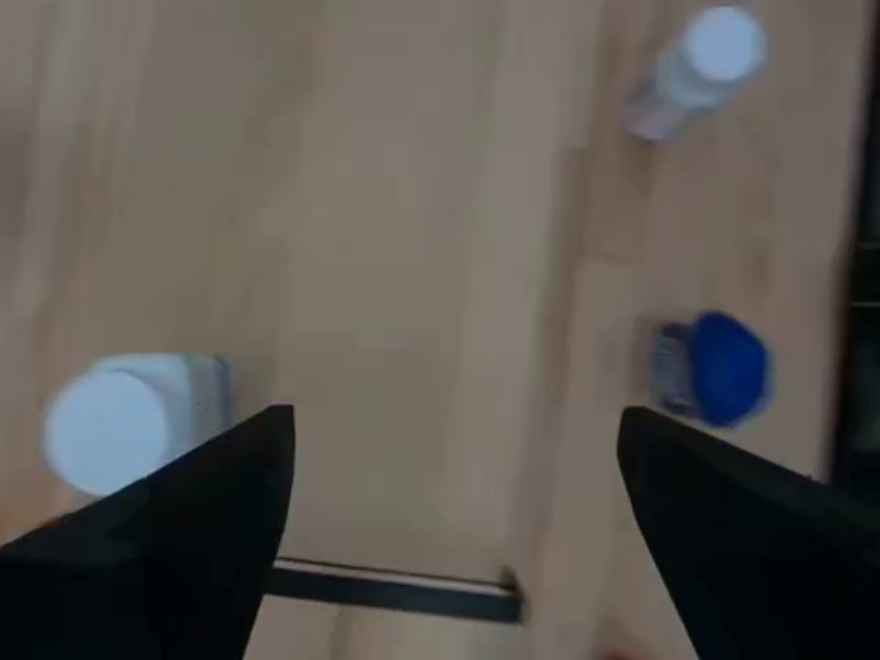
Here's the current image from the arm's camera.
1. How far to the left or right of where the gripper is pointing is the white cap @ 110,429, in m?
Roughly 0.103 m to the left.
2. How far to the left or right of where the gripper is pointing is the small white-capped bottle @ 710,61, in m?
Roughly 0.161 m to the right.
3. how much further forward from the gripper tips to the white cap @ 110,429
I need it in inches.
Estimated 2.5 in.
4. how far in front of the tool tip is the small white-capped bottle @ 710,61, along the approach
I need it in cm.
27.9 cm.
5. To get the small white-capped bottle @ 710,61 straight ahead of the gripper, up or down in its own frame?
The gripper should go up.
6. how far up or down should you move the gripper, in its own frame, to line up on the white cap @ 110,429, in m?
Move the gripper 0.033 m down.
